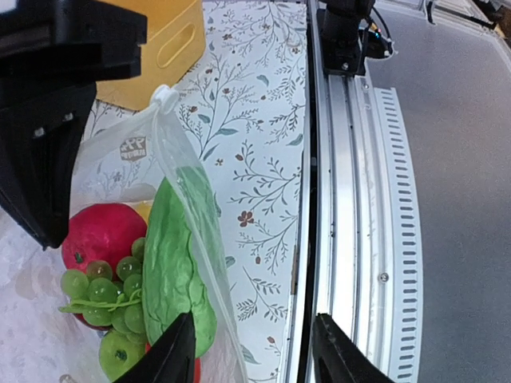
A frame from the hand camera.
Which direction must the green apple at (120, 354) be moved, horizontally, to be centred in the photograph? right
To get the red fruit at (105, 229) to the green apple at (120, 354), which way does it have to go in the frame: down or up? down
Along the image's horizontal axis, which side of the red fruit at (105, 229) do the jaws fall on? right
